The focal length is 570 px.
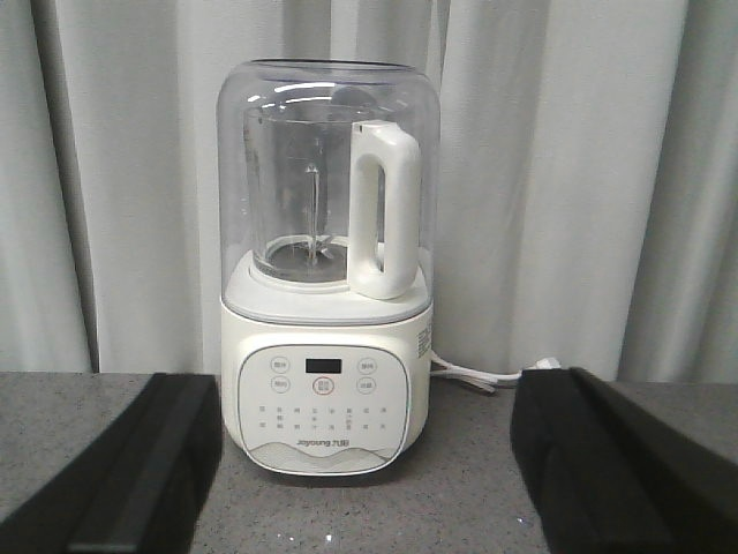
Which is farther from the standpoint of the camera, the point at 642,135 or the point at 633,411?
the point at 642,135

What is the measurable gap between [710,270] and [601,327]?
0.138 meters

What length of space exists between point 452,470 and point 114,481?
0.513 metres

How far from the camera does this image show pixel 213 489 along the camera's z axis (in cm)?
51.7

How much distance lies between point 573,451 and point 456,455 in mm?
516

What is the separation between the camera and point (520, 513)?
50.2 centimetres

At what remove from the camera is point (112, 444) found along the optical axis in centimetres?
8.6

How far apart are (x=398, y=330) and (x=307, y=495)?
0.174 m

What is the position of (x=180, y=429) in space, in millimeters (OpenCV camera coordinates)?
(-30, 27, 89)

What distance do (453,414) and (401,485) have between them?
123mm

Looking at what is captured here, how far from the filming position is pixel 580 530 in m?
0.074

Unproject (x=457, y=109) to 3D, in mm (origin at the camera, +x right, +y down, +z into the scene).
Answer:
(89, -155, 602)

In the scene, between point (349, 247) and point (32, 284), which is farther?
point (32, 284)

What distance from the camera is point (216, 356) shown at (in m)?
0.685

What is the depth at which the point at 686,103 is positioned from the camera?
61.7 cm

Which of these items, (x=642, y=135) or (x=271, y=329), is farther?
(x=642, y=135)

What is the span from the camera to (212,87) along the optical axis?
0.581m

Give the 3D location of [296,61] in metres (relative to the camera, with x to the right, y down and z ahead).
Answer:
(-0.071, -0.186, 0.548)

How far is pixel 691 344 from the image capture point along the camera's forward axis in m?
0.704

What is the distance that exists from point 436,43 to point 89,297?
19.06 inches

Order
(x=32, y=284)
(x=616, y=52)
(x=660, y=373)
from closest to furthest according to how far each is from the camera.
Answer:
(x=616, y=52), (x=32, y=284), (x=660, y=373)

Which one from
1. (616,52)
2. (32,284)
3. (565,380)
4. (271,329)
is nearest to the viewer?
(565,380)

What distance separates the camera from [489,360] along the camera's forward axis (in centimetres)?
69.8
